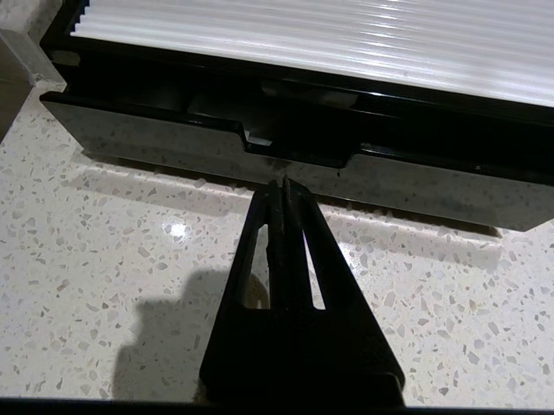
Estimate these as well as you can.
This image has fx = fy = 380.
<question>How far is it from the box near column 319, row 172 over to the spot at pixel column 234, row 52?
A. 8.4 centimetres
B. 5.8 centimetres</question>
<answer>B</answer>
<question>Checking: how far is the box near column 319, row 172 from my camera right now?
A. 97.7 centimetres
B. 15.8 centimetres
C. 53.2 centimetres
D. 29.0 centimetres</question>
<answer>B</answer>
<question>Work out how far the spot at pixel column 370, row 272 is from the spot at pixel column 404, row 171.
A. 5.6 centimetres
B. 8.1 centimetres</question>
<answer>A</answer>
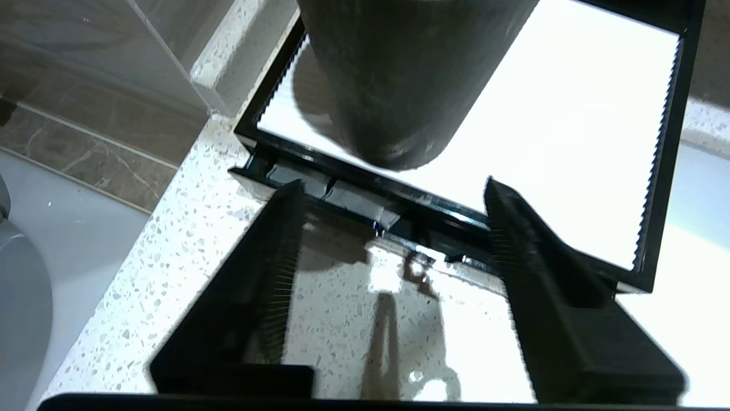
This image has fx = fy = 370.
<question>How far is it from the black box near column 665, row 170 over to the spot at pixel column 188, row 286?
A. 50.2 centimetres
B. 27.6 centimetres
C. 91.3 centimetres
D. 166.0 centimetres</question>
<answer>B</answer>
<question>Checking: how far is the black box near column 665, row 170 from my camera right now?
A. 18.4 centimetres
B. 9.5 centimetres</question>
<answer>A</answer>
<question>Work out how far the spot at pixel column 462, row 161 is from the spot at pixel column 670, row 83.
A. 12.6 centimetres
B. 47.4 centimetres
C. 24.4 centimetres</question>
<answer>A</answer>
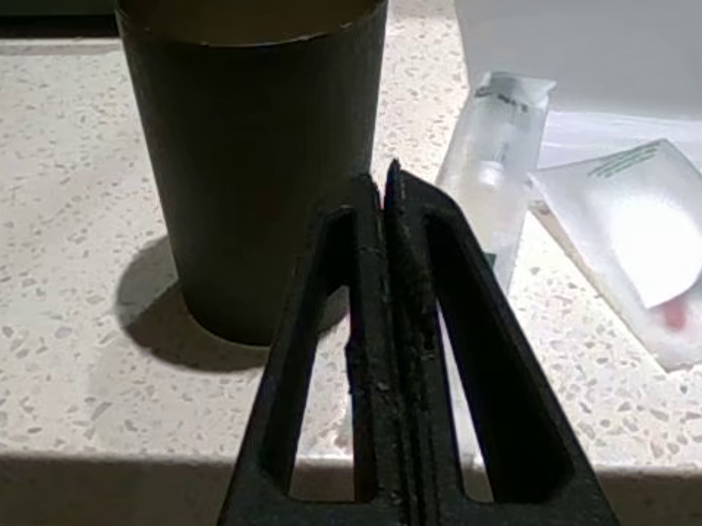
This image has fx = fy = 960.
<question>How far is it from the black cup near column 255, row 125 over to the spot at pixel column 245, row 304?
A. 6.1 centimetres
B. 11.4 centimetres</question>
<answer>A</answer>
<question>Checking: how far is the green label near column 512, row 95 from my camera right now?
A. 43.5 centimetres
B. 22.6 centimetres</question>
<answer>A</answer>
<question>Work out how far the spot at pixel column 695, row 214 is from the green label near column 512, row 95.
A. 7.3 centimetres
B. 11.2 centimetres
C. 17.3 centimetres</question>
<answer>B</answer>
